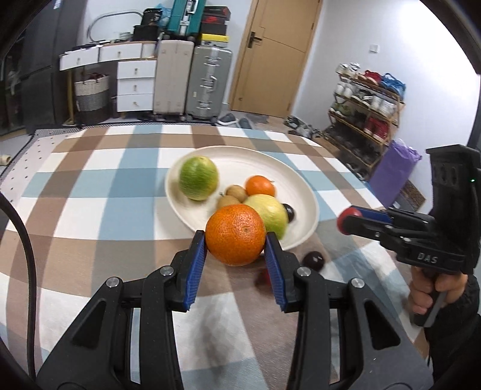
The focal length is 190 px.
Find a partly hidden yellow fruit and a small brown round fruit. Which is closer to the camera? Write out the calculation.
Partly hidden yellow fruit: pixel (273, 213), depth ≈ 19.1 cm
Small brown round fruit: pixel (222, 199), depth ≈ 22.5 cm
Comparison: 19.1 < 22.5
Closer: partly hidden yellow fruit
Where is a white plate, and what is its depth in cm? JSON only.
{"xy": [236, 164], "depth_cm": 33.3}
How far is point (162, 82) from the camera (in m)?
1.416
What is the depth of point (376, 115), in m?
1.187
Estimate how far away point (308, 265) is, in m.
0.188
